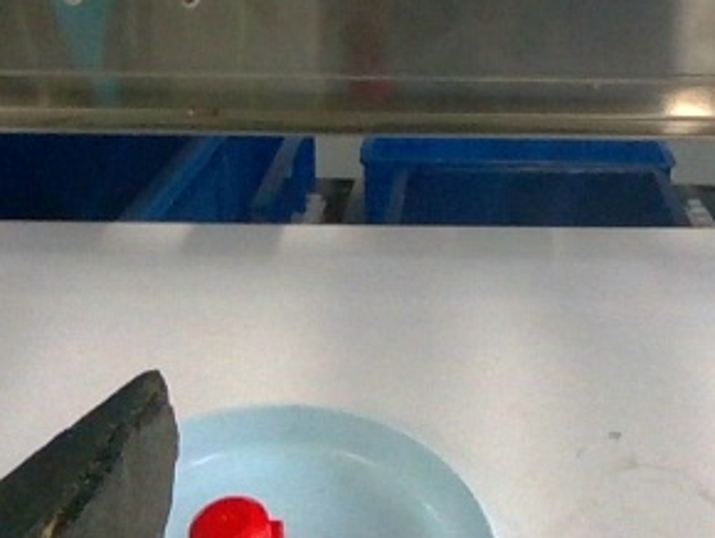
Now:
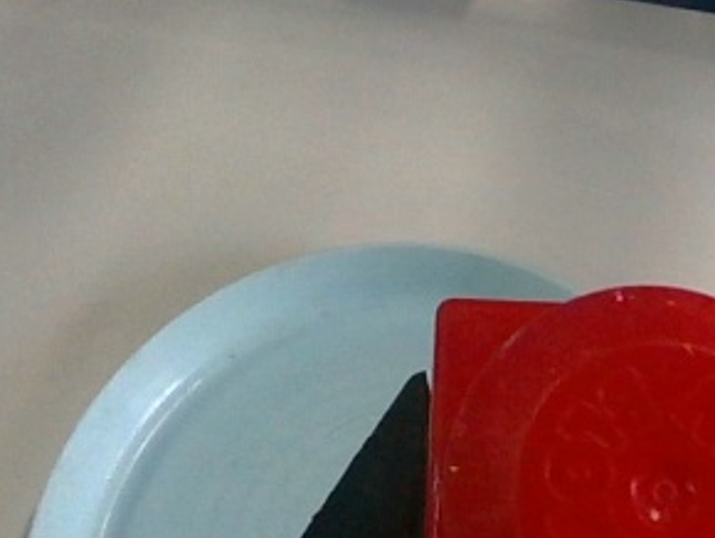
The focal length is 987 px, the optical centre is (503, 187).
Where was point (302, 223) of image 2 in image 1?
hidden
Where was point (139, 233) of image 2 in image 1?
[28, 443]
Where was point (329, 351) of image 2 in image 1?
[193, 497]
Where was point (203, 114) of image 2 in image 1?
[71, 351]
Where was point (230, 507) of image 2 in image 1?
out of view
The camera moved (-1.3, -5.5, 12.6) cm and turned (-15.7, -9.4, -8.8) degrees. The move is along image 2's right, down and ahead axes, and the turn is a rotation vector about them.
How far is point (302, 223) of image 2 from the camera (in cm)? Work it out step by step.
Match in image 1: hidden, so can't triangulate
Depth by eye ≈ 35.1 cm
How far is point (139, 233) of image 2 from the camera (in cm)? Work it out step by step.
Match in image 1: (28, 443)
Lens distortion: small
Corrected for the turn = (28, 443) rotated by (15.7, 9.4, 8.8) degrees = (212, 103)
Disparity in y = 103 - 233 = -130 px
Pixels from centre = 103 - 187 = -84 px
Depth = (focal length * move down - pixels from centre * move ahead) / disparity = (987 * (-5.5) - (-84) * 12.6) / (-130) = (-5428.5 - (-1058.4)) / (-130) = -4370.1 / (-130) = 33.6 cm
